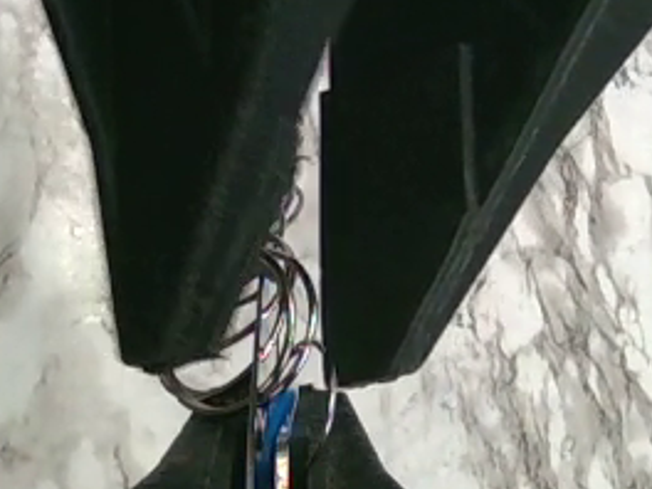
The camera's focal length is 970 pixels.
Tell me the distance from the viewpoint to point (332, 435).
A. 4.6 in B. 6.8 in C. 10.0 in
A. 4.6 in
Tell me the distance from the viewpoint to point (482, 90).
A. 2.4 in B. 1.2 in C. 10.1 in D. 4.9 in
D. 4.9 in
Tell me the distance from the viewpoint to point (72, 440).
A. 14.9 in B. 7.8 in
A. 14.9 in
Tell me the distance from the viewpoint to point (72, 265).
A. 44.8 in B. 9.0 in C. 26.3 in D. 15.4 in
D. 15.4 in
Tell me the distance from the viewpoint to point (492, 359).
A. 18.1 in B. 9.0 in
A. 18.1 in
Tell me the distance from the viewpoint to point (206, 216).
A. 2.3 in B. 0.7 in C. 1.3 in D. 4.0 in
D. 4.0 in
